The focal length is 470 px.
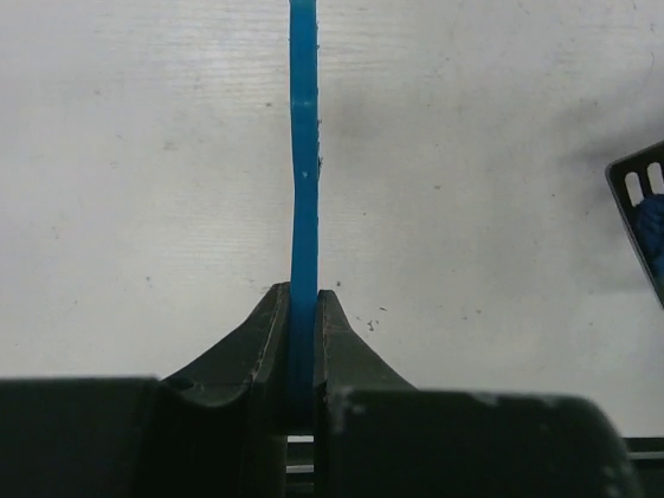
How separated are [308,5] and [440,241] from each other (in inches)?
8.64

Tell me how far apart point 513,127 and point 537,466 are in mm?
309

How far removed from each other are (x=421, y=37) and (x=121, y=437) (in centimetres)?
30.1

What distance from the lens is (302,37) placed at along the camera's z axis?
5.42 inches

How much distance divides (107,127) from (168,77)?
0.053 meters

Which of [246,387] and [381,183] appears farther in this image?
[381,183]

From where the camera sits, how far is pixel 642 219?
0.802 feet

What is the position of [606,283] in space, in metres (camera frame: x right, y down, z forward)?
(0.203, 0.025, 0.346)

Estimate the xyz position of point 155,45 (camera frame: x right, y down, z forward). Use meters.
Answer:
(-0.110, -0.127, 0.285)

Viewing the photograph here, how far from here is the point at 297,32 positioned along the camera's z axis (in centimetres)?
13.8

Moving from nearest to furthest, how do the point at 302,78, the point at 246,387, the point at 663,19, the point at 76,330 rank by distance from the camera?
the point at 246,387
the point at 302,78
the point at 663,19
the point at 76,330

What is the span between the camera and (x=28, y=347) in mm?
352

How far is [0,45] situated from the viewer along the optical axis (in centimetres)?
28.1

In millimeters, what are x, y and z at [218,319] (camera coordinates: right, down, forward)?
(-85, 53, 348)

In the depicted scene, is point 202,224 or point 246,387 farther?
point 202,224

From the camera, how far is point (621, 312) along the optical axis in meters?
0.355

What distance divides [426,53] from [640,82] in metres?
0.141

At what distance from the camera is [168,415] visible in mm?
43

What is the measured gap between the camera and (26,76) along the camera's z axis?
11.33 inches

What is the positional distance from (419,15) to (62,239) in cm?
28.4

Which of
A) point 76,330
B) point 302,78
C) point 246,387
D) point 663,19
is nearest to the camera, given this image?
point 246,387

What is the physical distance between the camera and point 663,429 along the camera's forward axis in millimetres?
392

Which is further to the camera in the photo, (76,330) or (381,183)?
(76,330)
